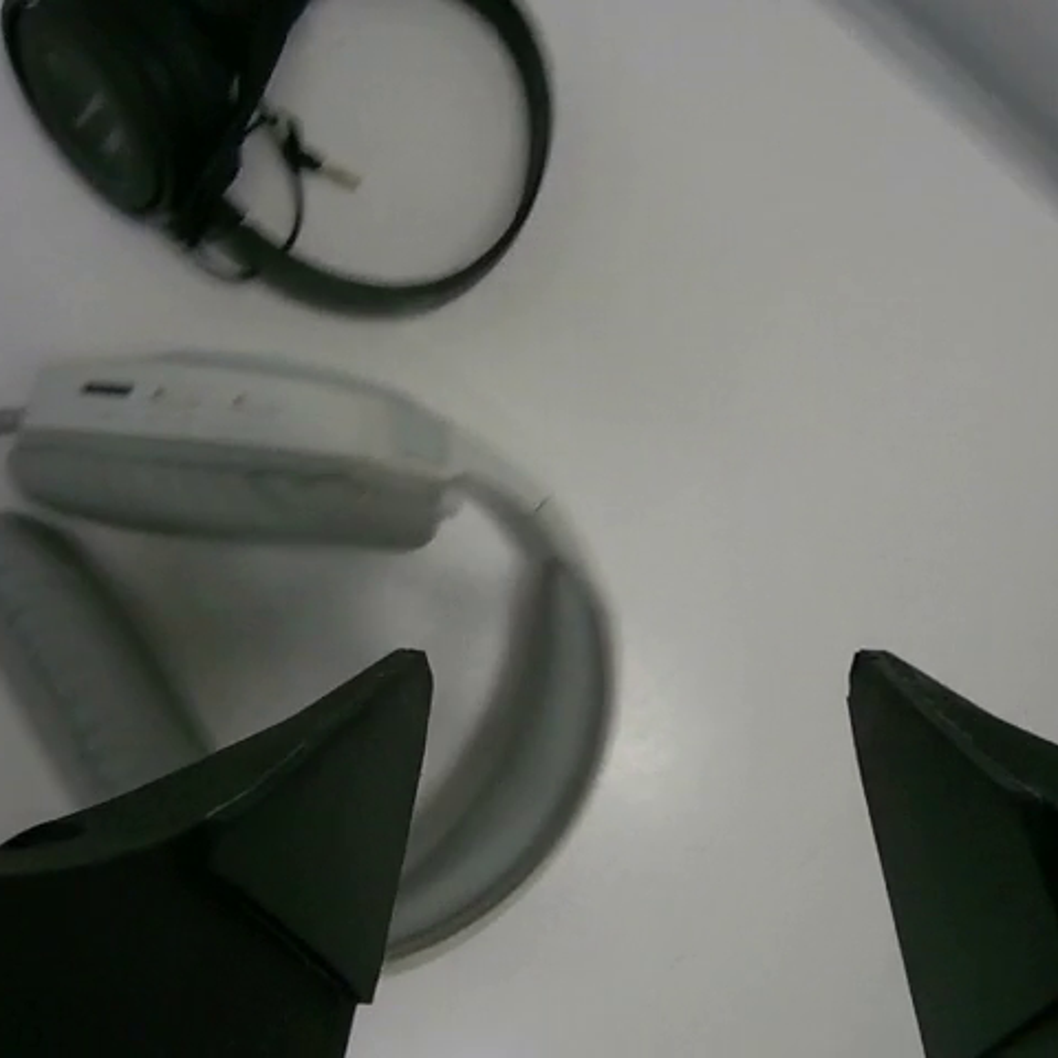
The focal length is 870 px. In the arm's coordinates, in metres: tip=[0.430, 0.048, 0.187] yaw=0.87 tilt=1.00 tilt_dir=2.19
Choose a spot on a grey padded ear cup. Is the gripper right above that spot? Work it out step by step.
Grey padded ear cup: pixel (89, 682)
Where the gripper would land: (455, 644)
Error right in the picture ≈ -0.106 m
Error up in the picture ≈ -0.007 m
Picture right, in the arm's axes = (cos(yaw), sin(yaw)) = (cos(0.87), sin(0.87)) = (0.645, 0.764)
Picture up, in the arm's axes = (-sin(yaw), cos(yaw)) = (-0.764, 0.645)
Move = error right * picture right + error up * picture up = -0.106 * (0.645, 0.764) + (-0.007) * (-0.764, 0.645) = (-0.063, -0.085) m
Target = tip + move = (0.430, 0.048) + (-0.063, -0.085) = (0.367, -0.037) m
Length of the move = sqrt((-0.063)^2 + (-0.085)^2) = 0.106 m
Lined up (within 0.02 m)? 0.106 >= 0.02, so no
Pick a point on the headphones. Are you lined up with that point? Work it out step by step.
Headphones: pixel (146, 89)
Where the gripper would land: (455, 644)
Error right in the picture ≈ -0.103 m
Error up in the picture ≈ 0.166 m
Picture right, in the arm's axes = (cos(yaw), sin(yaw)) = (cos(0.87), sin(0.87)) = (0.645, 0.764)
Picture up, in the arm's axes = (-sin(yaw), cos(yaw)) = (-0.764, 0.645)
Move = error right * picture right + error up * picture up = -0.103 * (0.645, 0.764) + 0.166 * (-0.764, 0.645) = (-0.193, 0.028) m
Target = tip + move = (0.430, 0.048) + (-0.193, 0.028) = (0.237, 0.076) m
Length of the move = sqrt((-0.193)^2 + 0.028^2) = 0.195 m
Lined up (within 0.02 m)? 0.195 >= 0.02, so no
